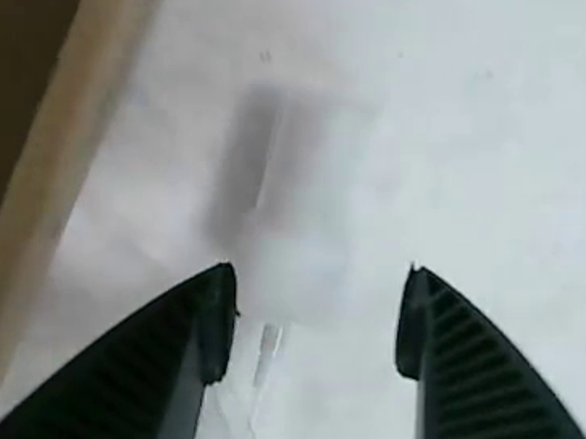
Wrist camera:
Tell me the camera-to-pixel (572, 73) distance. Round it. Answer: roughly 16 cm
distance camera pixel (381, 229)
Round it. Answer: roughly 16 cm
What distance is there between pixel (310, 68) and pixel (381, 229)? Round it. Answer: roughly 4 cm
